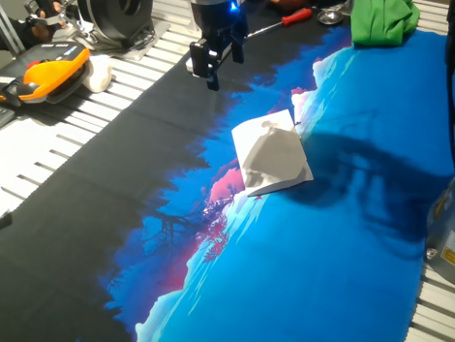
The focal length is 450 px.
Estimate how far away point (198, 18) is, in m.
0.71
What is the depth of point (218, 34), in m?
0.74
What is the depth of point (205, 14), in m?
0.70
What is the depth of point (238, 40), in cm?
79.7
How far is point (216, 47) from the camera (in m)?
0.75
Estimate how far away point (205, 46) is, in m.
0.72
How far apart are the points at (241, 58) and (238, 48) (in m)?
0.02
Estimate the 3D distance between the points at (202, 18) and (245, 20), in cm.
11.7
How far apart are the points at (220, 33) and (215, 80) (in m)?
0.08
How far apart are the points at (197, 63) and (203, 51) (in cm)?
2.7
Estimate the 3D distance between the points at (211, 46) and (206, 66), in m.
0.04
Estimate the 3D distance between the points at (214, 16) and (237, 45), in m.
0.13
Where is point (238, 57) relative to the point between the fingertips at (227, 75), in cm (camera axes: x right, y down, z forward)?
2.0, -3.6, 1.5
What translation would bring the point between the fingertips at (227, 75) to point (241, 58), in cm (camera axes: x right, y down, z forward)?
2.6, -3.4, 1.4
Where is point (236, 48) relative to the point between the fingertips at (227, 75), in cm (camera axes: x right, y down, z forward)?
1.8, -4.9, 0.2
